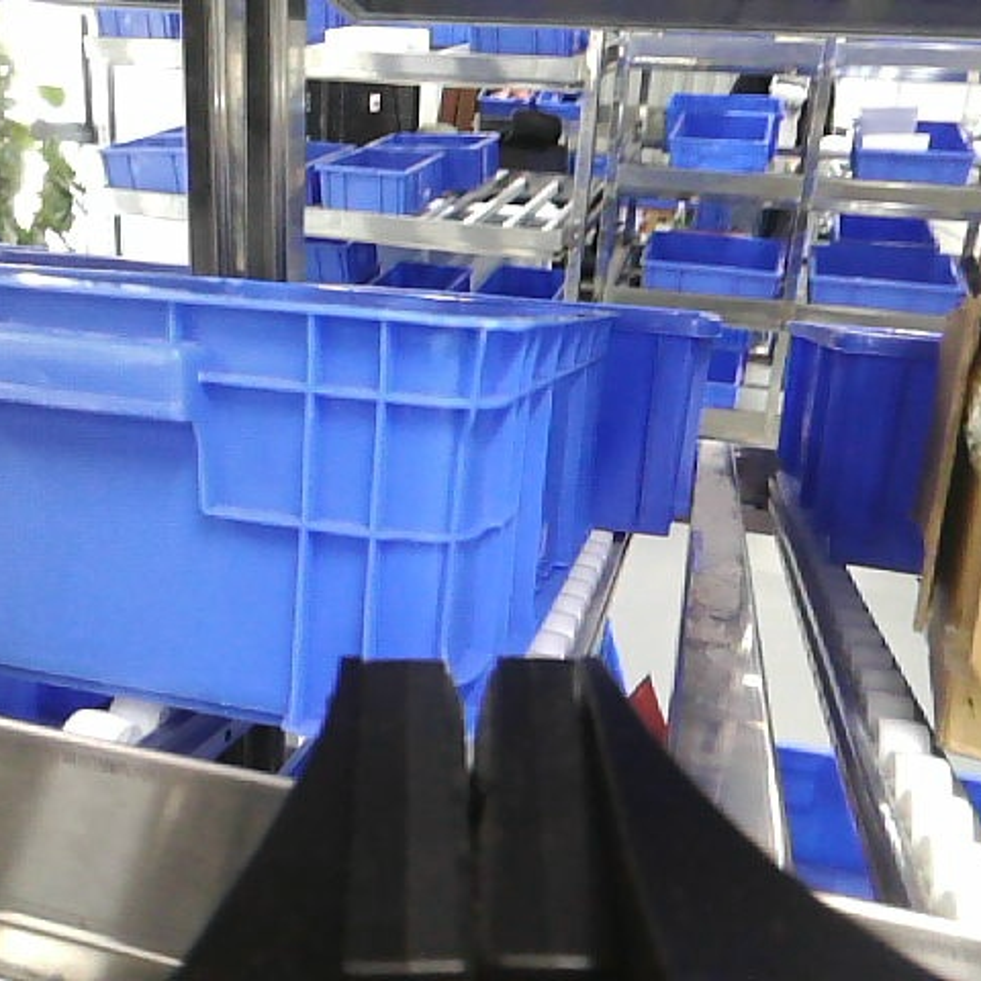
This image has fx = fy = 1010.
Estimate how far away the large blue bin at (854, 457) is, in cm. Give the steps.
Actual size ~ 17.7 cm
Edge pixels: (846, 562), (864, 328)
Size in the image = sqrt((864 - 846)**2 + (562 - 328)**2) = 235 px
Depth = focal length * actual size / size in the image = 1010 * 17.7 / 235 = 76.1 cm
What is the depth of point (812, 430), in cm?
84.4
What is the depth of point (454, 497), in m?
0.360
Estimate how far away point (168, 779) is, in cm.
31.3
